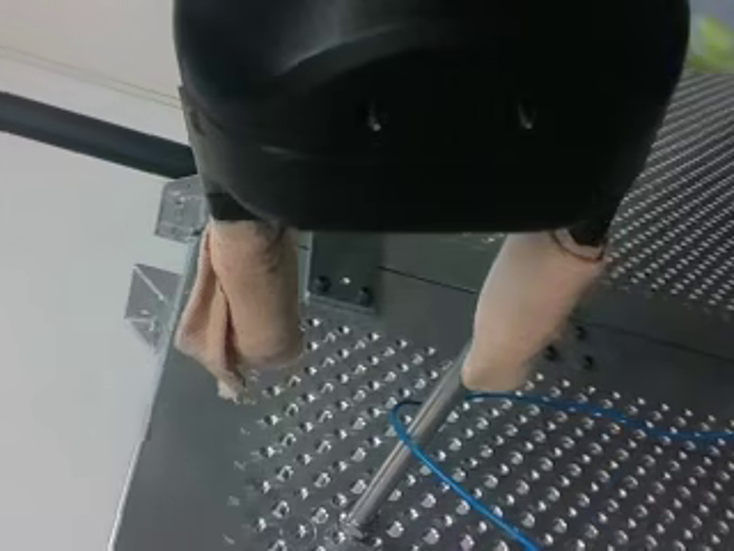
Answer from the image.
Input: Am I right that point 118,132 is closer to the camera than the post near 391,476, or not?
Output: Nope
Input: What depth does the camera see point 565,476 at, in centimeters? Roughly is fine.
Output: It's roughly 42 centimeters from the lens.
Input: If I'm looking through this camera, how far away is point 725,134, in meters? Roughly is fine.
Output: Roughly 0.95 meters.
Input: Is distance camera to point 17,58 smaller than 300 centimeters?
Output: Yep
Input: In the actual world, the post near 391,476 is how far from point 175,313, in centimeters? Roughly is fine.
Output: About 17 centimeters apart.
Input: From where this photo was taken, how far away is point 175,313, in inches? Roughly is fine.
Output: Around 16 inches.
